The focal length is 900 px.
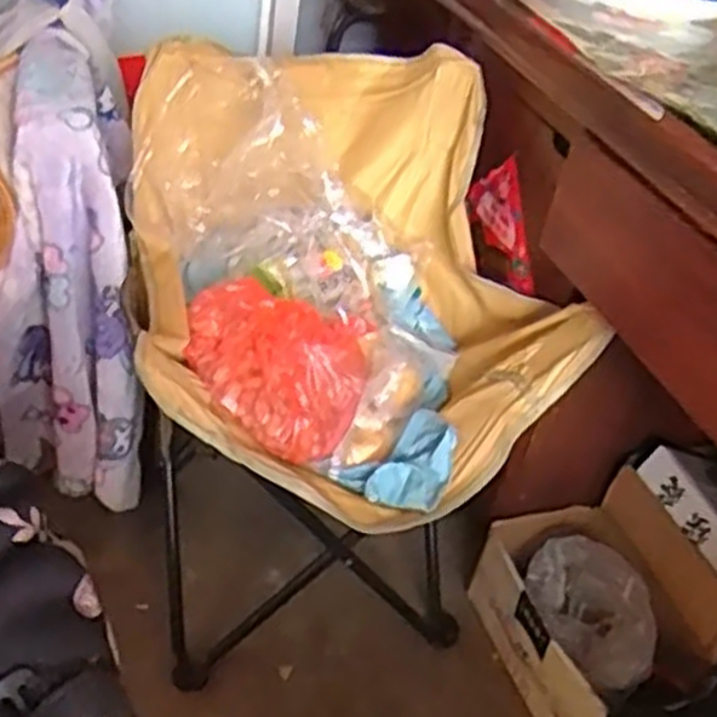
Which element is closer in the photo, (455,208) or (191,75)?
(191,75)

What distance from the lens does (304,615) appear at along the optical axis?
1.184 meters

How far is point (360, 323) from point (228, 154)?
243mm

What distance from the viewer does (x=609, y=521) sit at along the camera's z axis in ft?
3.975

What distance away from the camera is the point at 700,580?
3.582 ft

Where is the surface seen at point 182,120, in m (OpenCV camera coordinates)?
(-0.195, -0.263, 0.994)

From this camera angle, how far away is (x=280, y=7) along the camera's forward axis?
1593 millimetres

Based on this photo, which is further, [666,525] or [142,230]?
[666,525]

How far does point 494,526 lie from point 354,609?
219mm

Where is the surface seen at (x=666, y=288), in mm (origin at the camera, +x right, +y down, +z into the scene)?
(262, -59, 780)

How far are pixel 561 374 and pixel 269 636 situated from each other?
1.698 feet

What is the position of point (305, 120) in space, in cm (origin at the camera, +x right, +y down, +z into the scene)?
(-6.0, -27.0, 102.5)

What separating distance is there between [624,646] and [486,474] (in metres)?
0.326

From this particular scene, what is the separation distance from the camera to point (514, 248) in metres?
1.113

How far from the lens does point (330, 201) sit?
3.395 ft

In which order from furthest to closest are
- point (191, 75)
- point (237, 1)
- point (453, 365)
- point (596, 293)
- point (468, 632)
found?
point (237, 1), point (468, 632), point (453, 365), point (191, 75), point (596, 293)

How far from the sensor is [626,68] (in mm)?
851

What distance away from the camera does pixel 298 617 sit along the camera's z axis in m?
1.179

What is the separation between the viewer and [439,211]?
1.127m

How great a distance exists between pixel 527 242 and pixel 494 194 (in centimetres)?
9.3

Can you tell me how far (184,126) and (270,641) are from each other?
0.642 m

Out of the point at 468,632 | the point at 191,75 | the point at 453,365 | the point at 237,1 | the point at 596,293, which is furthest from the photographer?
the point at 237,1

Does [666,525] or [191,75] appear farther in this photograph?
[666,525]
